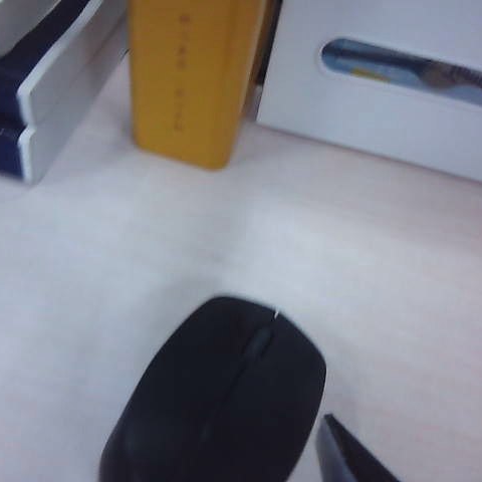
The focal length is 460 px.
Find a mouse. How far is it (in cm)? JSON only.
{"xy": [222, 403], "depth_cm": 15.7}
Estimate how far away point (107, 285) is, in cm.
21.3
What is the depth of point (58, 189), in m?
0.24
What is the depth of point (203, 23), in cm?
19.1
